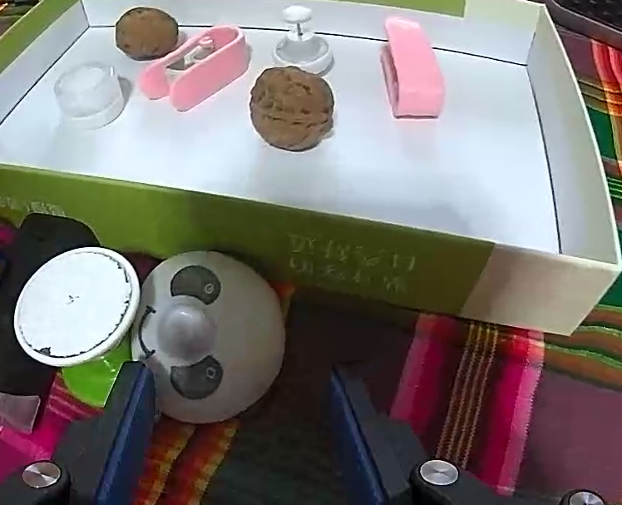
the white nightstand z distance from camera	not in view
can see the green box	yes
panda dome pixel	(212, 346)
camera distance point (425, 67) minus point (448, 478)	104mm
